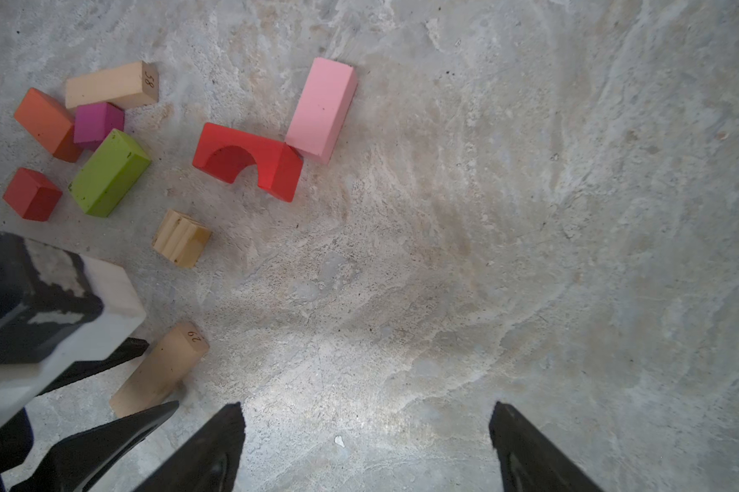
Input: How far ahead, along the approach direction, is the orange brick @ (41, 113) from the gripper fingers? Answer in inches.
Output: Roughly 8.0 in.
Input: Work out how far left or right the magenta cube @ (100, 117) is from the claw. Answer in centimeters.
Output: Left 20.7 cm.
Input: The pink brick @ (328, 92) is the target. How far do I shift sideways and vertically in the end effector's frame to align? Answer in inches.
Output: Left 0.9 in, up 3.7 in.
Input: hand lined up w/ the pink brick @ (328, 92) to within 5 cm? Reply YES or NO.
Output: NO.
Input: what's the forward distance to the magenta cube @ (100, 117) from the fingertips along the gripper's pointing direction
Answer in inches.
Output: Roughly 7.4 in.
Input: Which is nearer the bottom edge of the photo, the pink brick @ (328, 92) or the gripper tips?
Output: The gripper tips.
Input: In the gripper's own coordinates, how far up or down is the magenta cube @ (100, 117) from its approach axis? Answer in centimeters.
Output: Up 8.1 cm.
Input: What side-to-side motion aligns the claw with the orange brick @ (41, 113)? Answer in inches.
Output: Left 10.5 in.
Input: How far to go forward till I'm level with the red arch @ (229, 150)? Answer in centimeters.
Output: Roughly 13.7 cm.
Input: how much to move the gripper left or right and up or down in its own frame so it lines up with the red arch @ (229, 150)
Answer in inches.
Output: Left 3.5 in, up 2.5 in.
